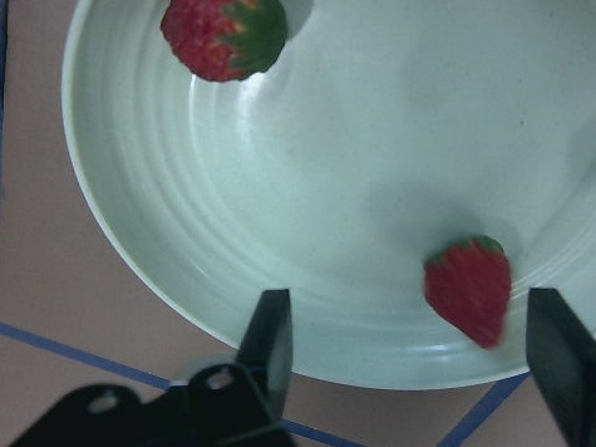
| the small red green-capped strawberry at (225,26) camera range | 15 cm |
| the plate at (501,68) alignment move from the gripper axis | right: 3 cm and up: 6 cm |
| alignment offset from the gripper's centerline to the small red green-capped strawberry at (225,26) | left: 5 cm and up: 8 cm |
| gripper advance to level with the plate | 3 cm |
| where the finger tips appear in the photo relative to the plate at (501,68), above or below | below |
